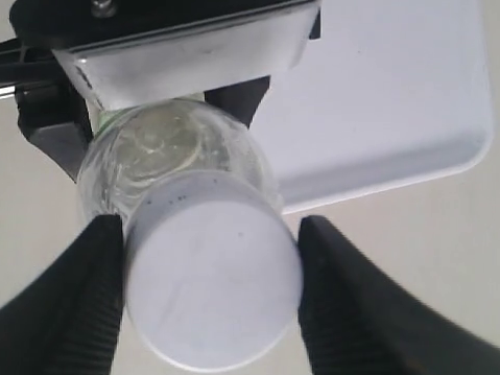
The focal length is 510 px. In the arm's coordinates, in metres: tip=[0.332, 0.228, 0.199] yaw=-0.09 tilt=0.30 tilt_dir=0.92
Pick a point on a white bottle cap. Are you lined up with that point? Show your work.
White bottle cap: at (213, 313)
Where the gripper would land: (149, 127)
Error right in the picture ≈ -0.004 m
Error up in the picture ≈ -0.005 m
Picture right, in the arm's axes = (cos(yaw), sin(yaw)) = (cos(-0.09), sin(-0.09)) = (0.996, -0.090)
Picture up, in the arm's axes = (-sin(yaw), cos(yaw)) = (0.090, 0.996)
Move = error right * picture right + error up * picture up = -0.004 * (0.996, -0.090) + (-0.005) * (0.090, 0.996) = (-0.004, -0.005) m
Goal = tip + move = (0.332, 0.228) + (-0.004, -0.005) = (0.328, 0.223) m
Distance to move = sqrt((-0.004)^2 + (-0.005)^2) = 0.006 m
Lined up (within 0.02 m)? 0.006 < 0.02, so yes
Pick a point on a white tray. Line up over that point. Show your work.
White tray: at (382, 108)
Where the gripper would land: (149, 127)
Error right in the picture ≈ 0.165 m
Error up in the picture ≈ 0.013 m
Picture right, in the arm's axes = (cos(yaw), sin(yaw)) = (cos(-0.09), sin(-0.09)) = (0.996, -0.090)
Picture up, in the arm's axes = (-sin(yaw), cos(yaw)) = (0.090, 0.996)
Move = error right * picture right + error up * picture up = 0.165 * (0.996, -0.090) + 0.013 * (0.090, 0.996) = (0.166, -0.002) m
Goal = tip + move = (0.332, 0.228) + (0.166, -0.002) = (0.498, 0.226) m
Distance to move = sqrt(0.166^2 + (-0.002)^2) = 0.166 m
Lined up already (within 0.02 m)? 0.166 >= 0.02, so no
